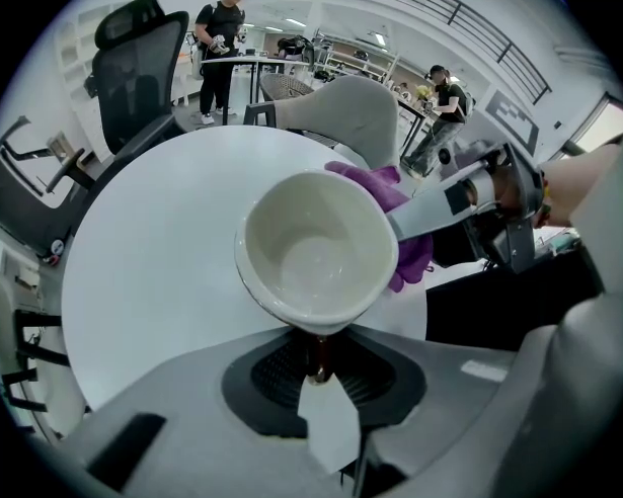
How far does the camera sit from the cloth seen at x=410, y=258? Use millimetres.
The cloth seen at x=410, y=258 sits about 126 millimetres away.
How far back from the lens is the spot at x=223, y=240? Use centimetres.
I'd say 14.3 centimetres.
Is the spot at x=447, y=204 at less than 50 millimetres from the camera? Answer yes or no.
No
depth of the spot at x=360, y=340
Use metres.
Somewhere near 0.075 metres.
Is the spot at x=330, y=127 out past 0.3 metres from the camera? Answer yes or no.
Yes
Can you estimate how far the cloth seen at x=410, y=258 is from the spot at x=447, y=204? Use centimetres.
Around 5.8 centimetres, point to point.
